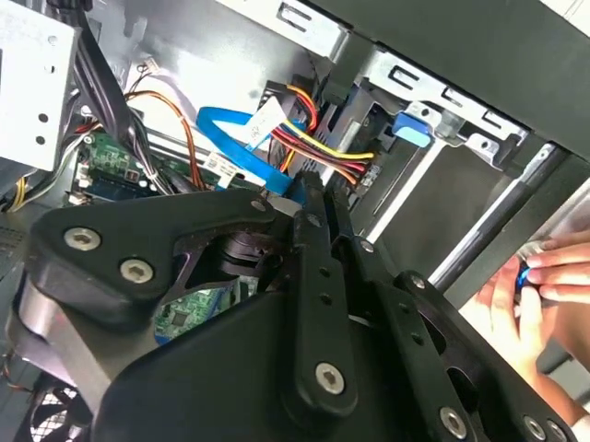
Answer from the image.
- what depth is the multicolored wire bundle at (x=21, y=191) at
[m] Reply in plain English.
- The z-distance from the camera to the multicolored wire bundle at (x=21, y=191) is 0.291 m.
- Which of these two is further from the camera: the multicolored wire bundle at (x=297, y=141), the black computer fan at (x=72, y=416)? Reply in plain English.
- Of the multicolored wire bundle at (x=297, y=141) and the black computer fan at (x=72, y=416), the camera is farther from the black computer fan.
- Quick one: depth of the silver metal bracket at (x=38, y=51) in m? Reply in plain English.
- The silver metal bracket at (x=38, y=51) appears at a camera distance of 0.129 m.
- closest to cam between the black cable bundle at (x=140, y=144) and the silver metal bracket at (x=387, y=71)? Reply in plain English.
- Out of the black cable bundle at (x=140, y=144) and the silver metal bracket at (x=387, y=71), closest to the camera is the silver metal bracket.
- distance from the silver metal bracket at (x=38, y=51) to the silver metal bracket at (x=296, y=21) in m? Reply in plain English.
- From the silver metal bracket at (x=38, y=51) to the silver metal bracket at (x=296, y=21) it is 0.092 m.
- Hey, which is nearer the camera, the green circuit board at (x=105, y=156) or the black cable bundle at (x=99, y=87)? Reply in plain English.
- The green circuit board at (x=105, y=156) and the black cable bundle at (x=99, y=87) differ in depth, and the closer of them is the black cable bundle.
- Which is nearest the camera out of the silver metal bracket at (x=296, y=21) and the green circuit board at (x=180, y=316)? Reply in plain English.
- The silver metal bracket at (x=296, y=21) and the green circuit board at (x=180, y=316) differ in depth, and the closer of them is the silver metal bracket.
